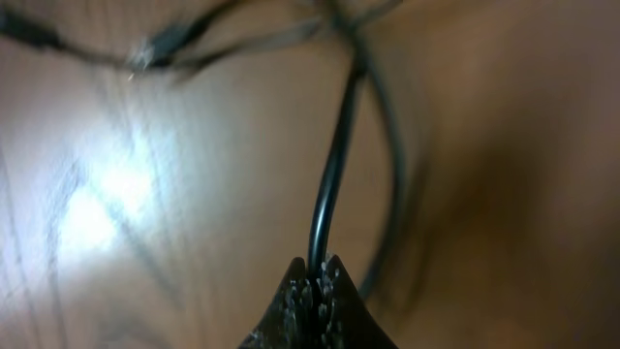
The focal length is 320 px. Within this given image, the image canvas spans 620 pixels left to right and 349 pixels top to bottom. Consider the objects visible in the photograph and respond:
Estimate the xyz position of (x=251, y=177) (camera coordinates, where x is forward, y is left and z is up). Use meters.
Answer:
(0.196, 0.035, -0.003)

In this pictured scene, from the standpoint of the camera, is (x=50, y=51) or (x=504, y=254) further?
(x=504, y=254)

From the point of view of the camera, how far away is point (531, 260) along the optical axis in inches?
8.26

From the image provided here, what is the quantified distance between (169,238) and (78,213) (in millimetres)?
57

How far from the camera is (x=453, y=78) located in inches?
7.86

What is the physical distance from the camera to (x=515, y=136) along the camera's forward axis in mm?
204

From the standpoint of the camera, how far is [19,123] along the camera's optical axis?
0.614 ft

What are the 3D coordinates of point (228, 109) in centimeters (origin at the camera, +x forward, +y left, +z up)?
(19.3, 4.9, 3.9)

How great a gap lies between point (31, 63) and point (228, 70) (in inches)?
4.57

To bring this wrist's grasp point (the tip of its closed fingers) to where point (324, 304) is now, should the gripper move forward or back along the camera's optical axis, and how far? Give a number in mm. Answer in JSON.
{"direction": "back", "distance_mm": 29}

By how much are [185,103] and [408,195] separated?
0.496ft

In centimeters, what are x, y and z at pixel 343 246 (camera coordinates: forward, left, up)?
(20.2, -2.3, -4.7)

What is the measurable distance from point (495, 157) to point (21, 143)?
296 mm

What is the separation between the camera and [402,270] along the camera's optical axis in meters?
0.20

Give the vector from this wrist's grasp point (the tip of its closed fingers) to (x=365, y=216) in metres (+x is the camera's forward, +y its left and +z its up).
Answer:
(0.107, -0.038, 0.007)

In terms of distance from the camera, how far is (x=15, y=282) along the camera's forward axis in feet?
0.63

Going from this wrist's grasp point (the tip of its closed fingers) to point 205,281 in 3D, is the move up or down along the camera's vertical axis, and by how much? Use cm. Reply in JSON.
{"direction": "down", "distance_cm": 3.4}

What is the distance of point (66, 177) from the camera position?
7.50 inches

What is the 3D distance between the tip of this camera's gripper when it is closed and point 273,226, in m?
0.11

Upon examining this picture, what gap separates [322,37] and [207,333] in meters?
0.20

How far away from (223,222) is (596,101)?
256 mm

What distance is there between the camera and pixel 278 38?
192mm

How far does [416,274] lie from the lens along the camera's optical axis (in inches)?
8.10
